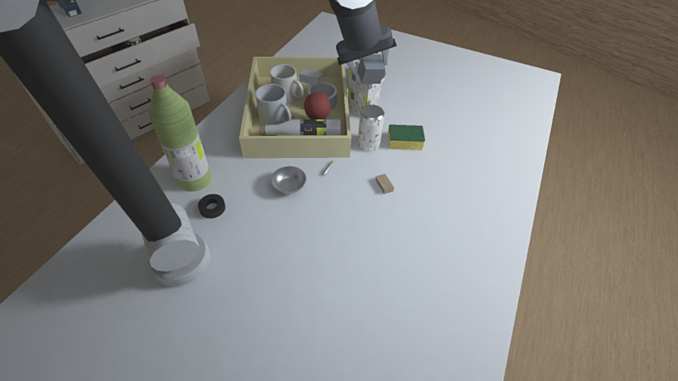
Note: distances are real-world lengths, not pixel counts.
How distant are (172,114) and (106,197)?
1612 mm

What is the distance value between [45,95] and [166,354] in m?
0.516

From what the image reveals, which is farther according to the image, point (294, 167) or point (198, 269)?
point (294, 167)

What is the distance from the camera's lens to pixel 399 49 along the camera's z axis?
4.941ft

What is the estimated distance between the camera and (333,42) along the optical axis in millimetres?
1522

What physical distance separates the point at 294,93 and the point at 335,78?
0.185 m

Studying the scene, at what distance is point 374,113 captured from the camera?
1.063 metres

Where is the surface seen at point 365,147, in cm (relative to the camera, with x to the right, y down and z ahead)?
(7.5, -12.5, 112.8)

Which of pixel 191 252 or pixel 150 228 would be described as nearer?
pixel 150 228

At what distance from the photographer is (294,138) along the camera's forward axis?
1.058 meters

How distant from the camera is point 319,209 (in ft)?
3.278

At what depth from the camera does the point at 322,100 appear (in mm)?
1120

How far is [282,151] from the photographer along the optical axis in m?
1.093

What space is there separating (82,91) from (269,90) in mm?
713

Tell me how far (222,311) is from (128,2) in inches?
76.66

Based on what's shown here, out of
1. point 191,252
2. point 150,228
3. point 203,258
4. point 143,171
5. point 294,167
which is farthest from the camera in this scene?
point 294,167

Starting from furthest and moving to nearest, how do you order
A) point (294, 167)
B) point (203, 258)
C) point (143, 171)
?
point (294, 167) → point (203, 258) → point (143, 171)

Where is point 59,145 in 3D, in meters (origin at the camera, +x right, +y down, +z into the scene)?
(-1.703, -0.274, 2.401)

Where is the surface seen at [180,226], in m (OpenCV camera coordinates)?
(-0.317, 0.072, 0.787)

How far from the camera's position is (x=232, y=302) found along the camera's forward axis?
0.834m

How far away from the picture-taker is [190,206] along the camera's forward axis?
39.05 inches

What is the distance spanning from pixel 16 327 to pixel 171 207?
0.404m

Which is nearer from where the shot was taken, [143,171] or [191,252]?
[143,171]
